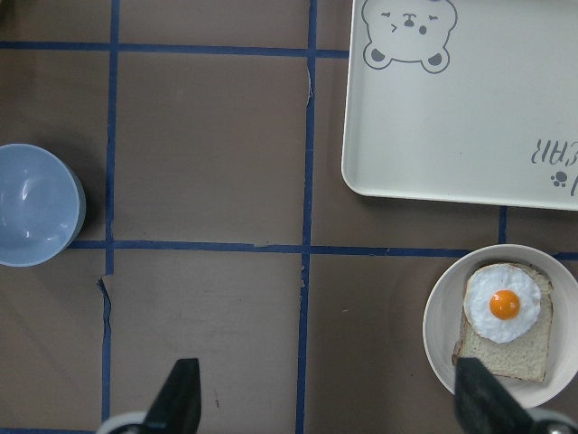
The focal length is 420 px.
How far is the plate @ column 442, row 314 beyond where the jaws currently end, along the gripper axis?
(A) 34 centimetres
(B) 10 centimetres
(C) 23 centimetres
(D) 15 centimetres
(A)
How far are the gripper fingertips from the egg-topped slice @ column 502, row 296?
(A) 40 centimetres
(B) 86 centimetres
(A)
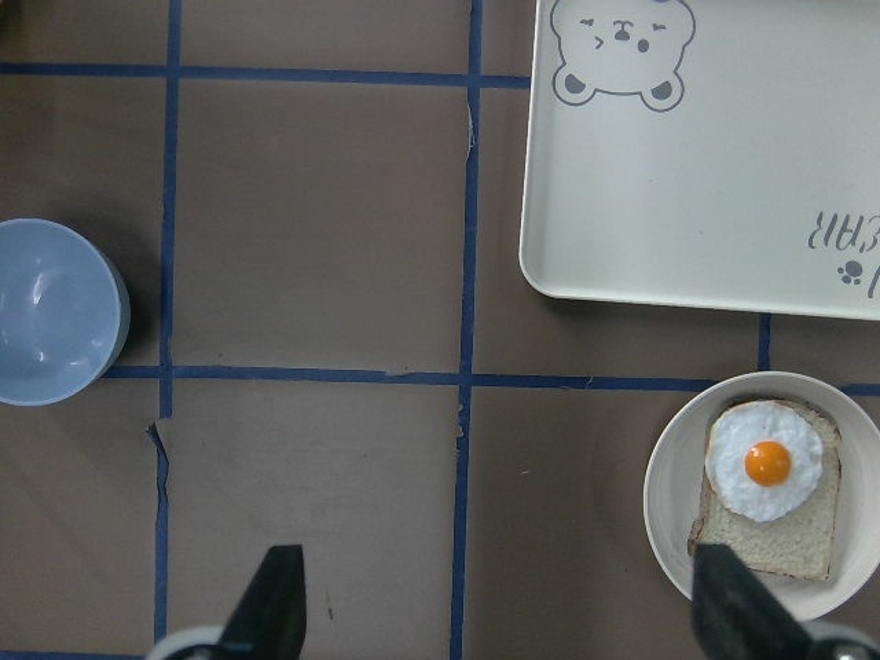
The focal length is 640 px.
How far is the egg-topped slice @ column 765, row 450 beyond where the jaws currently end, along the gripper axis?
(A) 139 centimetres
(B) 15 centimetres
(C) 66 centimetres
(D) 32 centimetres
(D)
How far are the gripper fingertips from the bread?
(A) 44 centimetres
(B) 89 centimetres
(A)
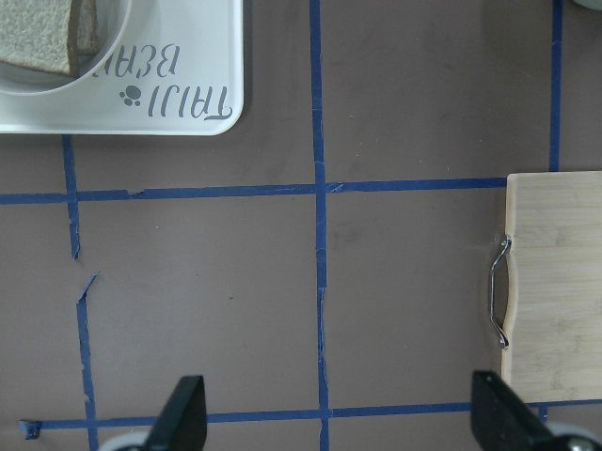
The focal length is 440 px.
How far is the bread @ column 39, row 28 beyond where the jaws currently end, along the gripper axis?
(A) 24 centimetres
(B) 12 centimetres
(A)
